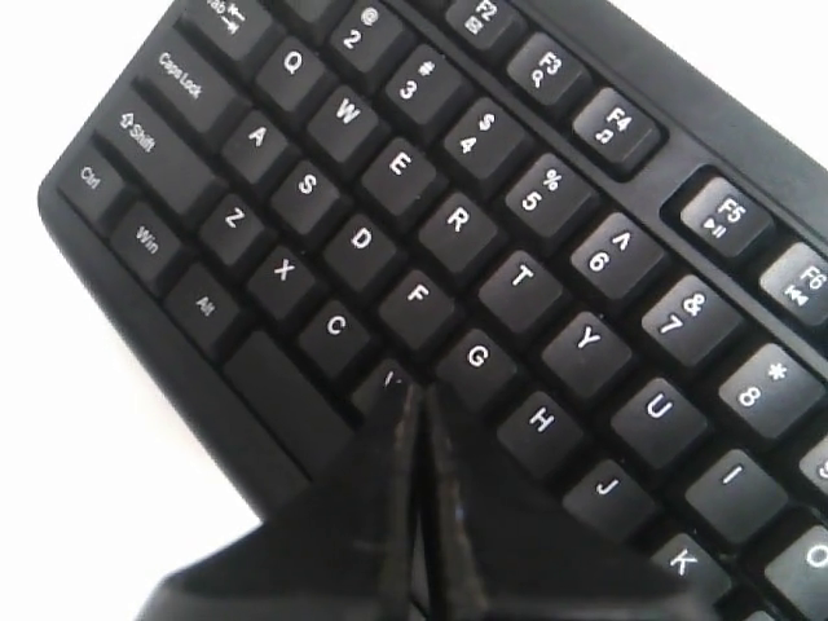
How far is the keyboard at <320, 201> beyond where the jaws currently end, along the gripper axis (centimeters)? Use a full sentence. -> Ignoring sideways offset, the keyboard at <320, 201> is ahead of the fingertips along the gripper's pointing direction by 5.1 cm.
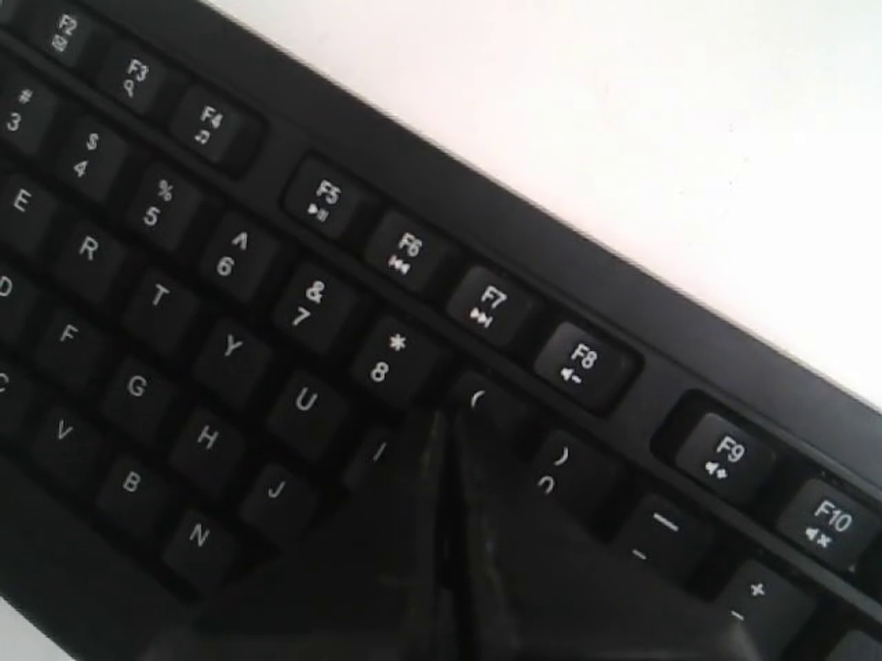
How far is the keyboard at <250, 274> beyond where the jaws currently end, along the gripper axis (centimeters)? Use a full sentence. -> Ignoring sideways offset, the keyboard at <250, 274> is ahead of the fingertips along the gripper's pointing direction by 3.1 cm.
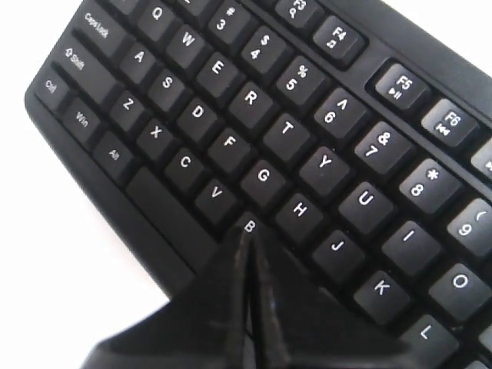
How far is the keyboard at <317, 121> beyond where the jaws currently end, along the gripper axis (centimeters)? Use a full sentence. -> Ignoring sideways offset, the keyboard at <317, 121> is ahead of the fingertips along the gripper's pointing direction by 3.6 cm.
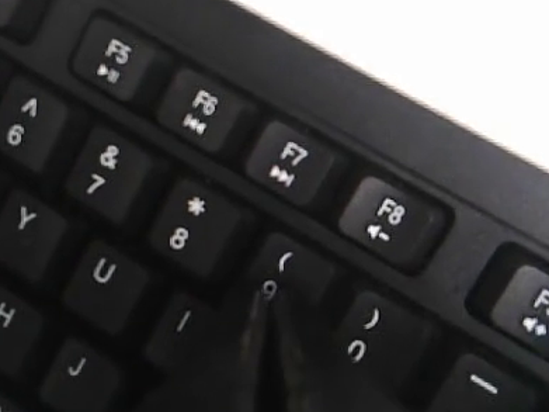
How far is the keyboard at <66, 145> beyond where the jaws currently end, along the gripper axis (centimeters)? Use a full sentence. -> Ignoring sideways offset, the keyboard at <66, 145> is ahead of the fingertips along the gripper's pointing direction by 2.7 cm.
